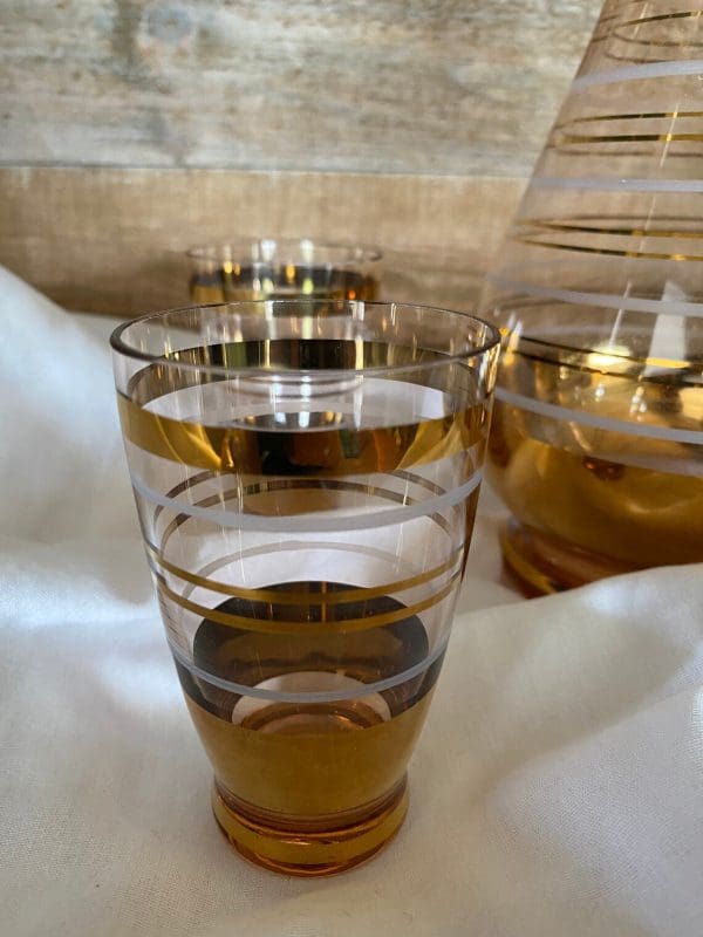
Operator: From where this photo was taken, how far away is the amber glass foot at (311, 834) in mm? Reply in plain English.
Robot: Measured from the camera, the amber glass foot at (311, 834) is 255 millimetres away.
